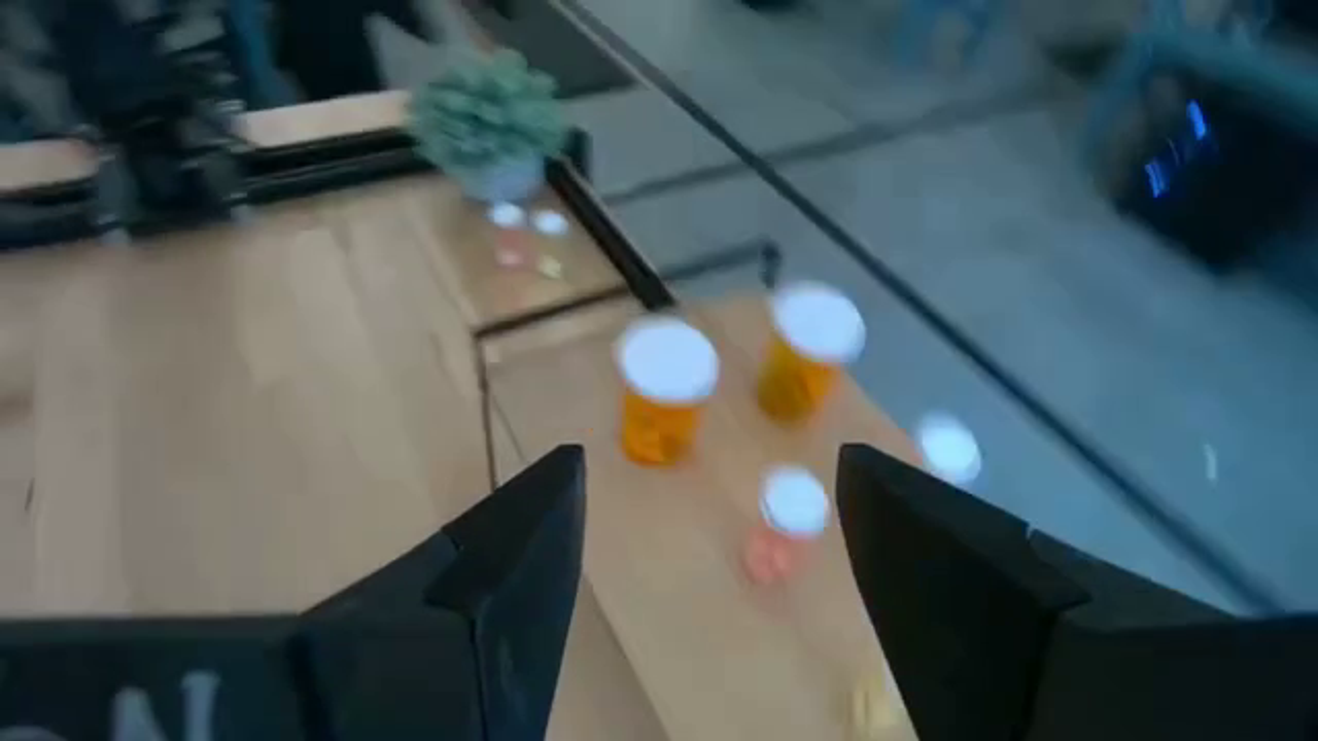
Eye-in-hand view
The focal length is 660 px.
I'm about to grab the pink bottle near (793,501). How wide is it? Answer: 2 centimetres.
